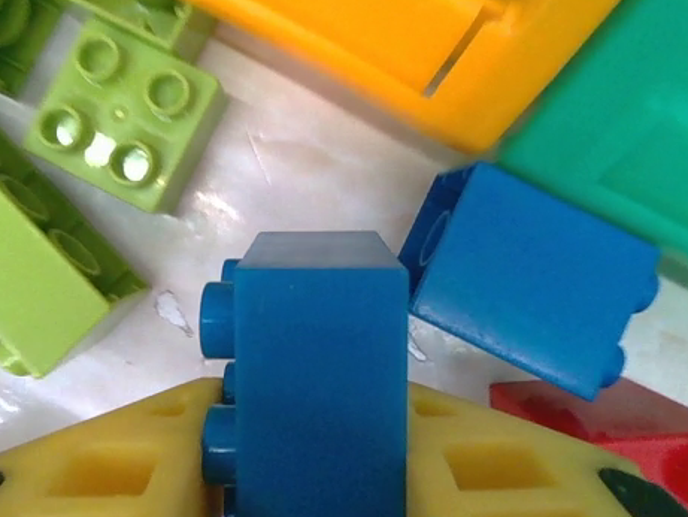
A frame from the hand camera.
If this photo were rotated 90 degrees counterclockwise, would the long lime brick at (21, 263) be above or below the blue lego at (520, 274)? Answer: below
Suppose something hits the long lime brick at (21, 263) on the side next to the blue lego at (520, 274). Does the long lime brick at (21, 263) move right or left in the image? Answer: left
